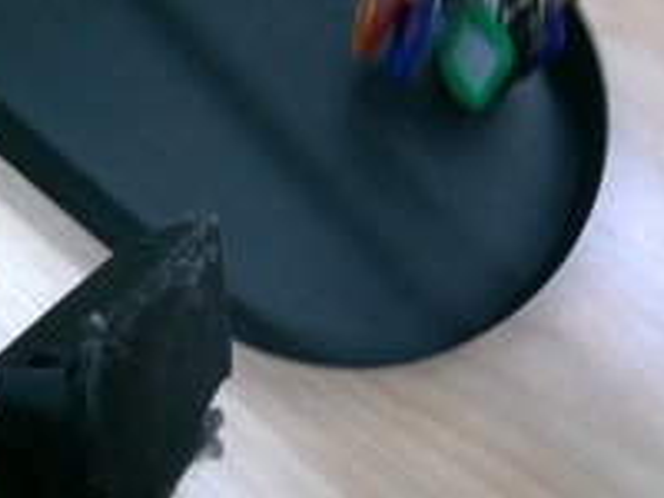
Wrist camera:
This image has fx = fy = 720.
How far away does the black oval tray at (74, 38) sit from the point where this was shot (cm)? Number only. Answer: 25.4
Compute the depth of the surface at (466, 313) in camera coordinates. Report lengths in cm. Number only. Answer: 23.3
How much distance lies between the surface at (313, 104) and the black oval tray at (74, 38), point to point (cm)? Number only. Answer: 8.2
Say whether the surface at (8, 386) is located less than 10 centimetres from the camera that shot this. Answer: Yes
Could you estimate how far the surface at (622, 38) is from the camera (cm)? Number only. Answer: 24.7
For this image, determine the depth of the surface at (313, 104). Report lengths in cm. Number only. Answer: 24.6
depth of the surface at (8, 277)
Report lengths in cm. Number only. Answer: 24.5
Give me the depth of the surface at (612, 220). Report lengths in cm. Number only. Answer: 23.7
